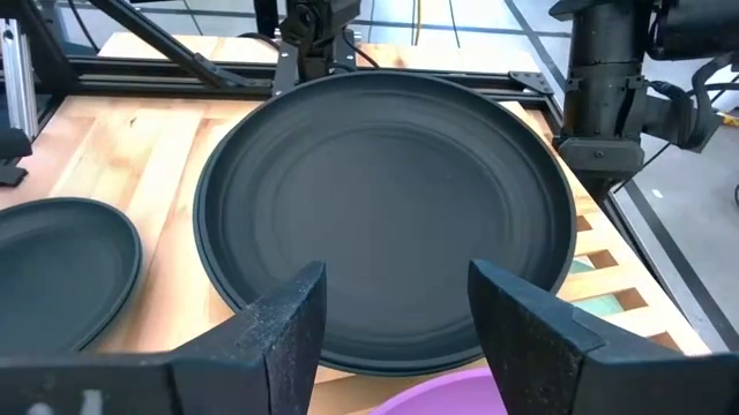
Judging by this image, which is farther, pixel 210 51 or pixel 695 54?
pixel 210 51

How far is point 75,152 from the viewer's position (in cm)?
47.1

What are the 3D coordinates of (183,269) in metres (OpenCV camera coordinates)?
(-0.188, 0.060, 0.383)

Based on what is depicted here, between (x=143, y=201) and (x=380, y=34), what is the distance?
235.7cm

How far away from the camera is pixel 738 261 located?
59.52 inches

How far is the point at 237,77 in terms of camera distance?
546 mm

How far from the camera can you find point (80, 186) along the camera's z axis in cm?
43.8

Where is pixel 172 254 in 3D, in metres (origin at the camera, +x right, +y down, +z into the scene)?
(-0.204, 0.046, 0.393)

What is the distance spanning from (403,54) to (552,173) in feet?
1.64

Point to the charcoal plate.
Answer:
(382, 197)

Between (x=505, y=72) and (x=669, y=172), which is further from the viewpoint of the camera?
(x=669, y=172)

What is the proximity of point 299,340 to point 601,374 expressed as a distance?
0.173ft

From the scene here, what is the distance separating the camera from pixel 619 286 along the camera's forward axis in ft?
0.72

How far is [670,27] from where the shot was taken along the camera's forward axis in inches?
11.20

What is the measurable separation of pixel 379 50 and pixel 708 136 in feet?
1.68

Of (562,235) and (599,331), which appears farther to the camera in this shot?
(562,235)

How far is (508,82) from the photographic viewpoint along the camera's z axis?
632mm

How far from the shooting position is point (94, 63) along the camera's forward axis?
55.7 centimetres
